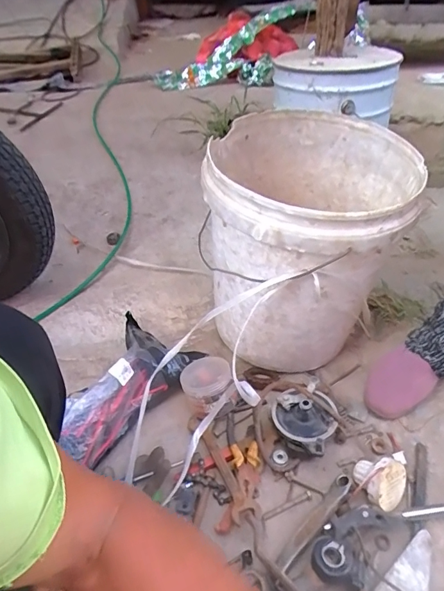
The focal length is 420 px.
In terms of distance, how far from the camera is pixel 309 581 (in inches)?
20.36

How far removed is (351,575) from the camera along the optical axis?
50.0cm

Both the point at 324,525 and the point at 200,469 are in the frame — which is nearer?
the point at 324,525

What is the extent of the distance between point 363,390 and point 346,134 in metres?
0.449

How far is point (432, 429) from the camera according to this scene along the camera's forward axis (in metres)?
0.703

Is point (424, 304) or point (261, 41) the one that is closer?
point (424, 304)

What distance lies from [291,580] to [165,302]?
53.4 cm

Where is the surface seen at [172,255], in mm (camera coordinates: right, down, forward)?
(-112, -92, 970)

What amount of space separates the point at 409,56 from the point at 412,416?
1.476 metres

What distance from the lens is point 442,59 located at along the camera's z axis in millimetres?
1788

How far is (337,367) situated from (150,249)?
1.594 feet

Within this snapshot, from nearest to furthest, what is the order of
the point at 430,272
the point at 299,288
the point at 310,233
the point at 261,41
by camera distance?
the point at 310,233 < the point at 299,288 < the point at 430,272 < the point at 261,41

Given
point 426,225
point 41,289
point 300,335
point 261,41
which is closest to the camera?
point 300,335

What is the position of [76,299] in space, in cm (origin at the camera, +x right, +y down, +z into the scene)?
(-29.5, 0.8, 85.6)

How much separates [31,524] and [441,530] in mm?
572

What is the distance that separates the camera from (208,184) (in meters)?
0.605

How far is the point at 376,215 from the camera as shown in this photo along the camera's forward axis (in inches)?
20.79

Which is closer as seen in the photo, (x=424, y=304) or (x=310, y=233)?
(x=310, y=233)

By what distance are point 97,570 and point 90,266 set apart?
70.8cm

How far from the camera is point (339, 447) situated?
0.678 metres

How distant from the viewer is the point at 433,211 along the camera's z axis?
1.263m

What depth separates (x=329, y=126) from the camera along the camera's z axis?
29.43 inches

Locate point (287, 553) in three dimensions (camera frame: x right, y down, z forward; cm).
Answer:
(8.4, 33.2, 54.6)
